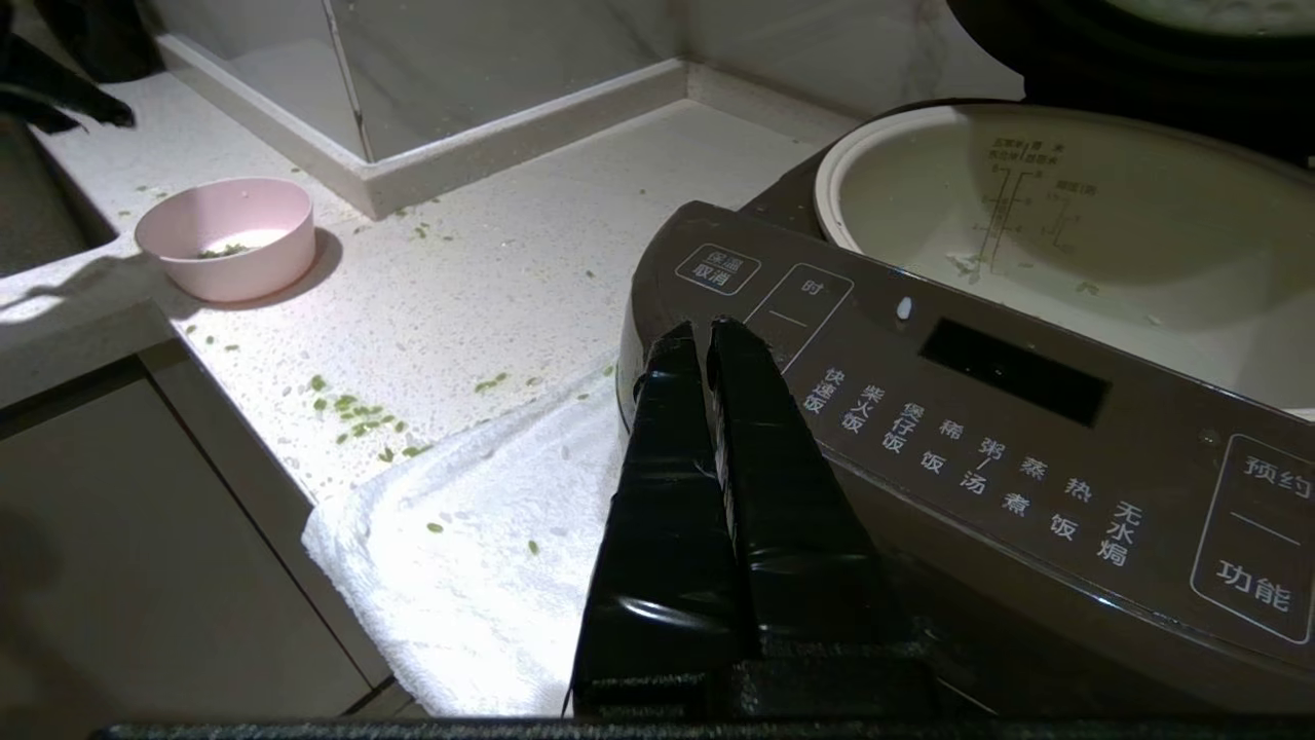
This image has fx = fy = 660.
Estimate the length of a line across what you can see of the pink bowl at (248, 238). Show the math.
True size ≈ 12.2 cm
Edge pixels: (143, 250), (313, 231)
Size in pixels = √((313 - 143)² + (250 - 231)²) = 171 px
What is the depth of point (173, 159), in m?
0.649
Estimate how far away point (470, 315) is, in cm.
49.2
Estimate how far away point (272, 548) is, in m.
0.723
